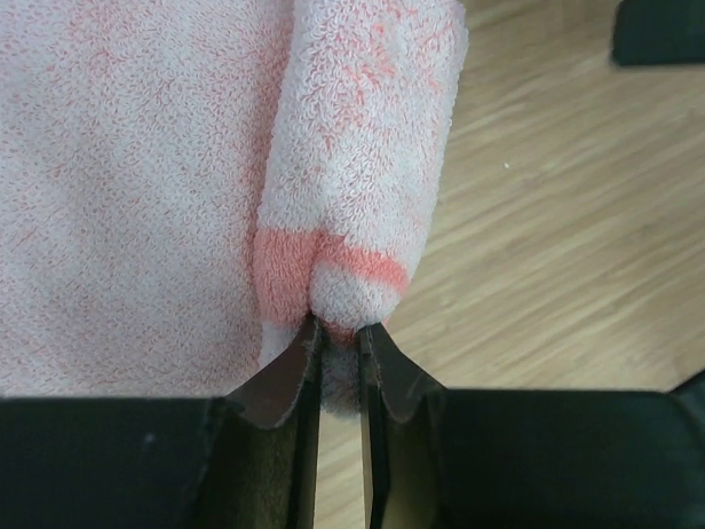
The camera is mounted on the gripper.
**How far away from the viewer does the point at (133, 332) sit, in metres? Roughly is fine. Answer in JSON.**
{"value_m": 0.13}

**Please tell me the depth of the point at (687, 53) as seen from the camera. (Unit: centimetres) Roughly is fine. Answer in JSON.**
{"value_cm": 8}

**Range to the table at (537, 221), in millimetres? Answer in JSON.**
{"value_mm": 182}

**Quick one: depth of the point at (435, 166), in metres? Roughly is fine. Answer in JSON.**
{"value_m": 0.14}

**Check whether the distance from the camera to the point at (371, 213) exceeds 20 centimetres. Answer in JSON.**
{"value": false}

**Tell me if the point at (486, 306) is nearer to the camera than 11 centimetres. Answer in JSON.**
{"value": false}

